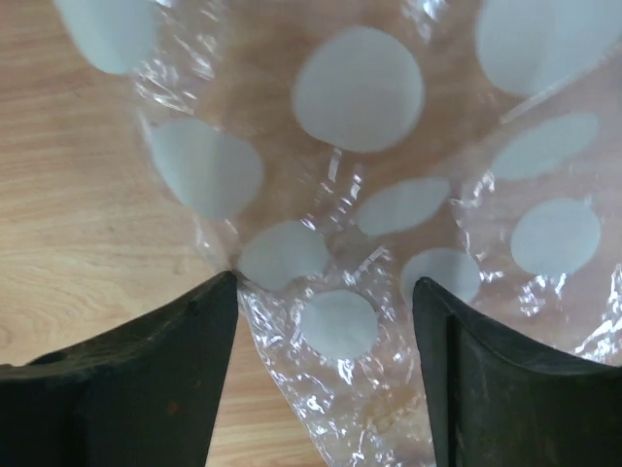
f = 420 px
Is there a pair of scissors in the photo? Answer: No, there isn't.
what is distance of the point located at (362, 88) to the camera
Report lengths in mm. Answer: 118 mm
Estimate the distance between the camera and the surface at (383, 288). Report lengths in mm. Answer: 149 mm
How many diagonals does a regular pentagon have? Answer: Five.
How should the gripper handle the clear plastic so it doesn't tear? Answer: Pinch it gently and lift slowly.
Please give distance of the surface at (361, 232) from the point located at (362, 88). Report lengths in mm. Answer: 46 mm
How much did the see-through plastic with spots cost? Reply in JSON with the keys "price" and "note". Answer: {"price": null, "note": "The price can't be told from the photo."}
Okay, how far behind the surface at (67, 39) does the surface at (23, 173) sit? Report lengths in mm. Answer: 20 mm
